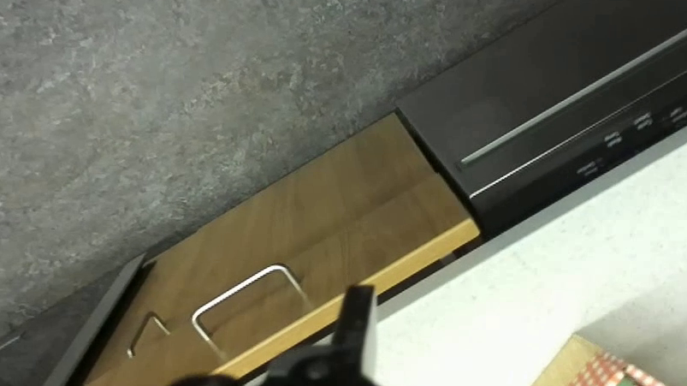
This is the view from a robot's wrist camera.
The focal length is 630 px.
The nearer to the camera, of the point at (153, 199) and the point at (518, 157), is the point at (518, 157).
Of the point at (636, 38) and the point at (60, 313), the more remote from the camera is the point at (60, 313).
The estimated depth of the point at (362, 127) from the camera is 1360 millimetres.
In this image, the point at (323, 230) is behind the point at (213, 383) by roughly 706 millimetres.
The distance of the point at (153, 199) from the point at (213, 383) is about 1341 millimetres.
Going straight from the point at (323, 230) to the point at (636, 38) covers 442 millimetres.
